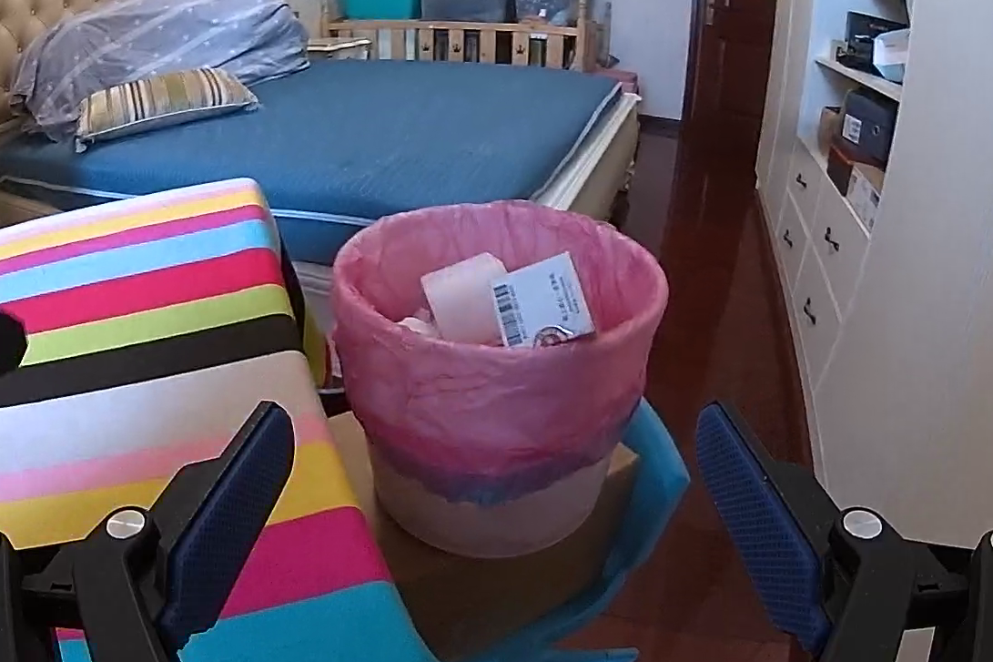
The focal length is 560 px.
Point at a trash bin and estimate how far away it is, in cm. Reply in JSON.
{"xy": [492, 446], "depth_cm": 30.3}
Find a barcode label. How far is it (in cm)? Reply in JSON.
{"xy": [513, 327], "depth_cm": 31.0}
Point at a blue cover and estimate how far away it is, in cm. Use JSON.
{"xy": [346, 146], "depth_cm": 117.3}
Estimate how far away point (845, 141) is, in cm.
123.1
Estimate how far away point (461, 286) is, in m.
0.41
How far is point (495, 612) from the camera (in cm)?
47.9
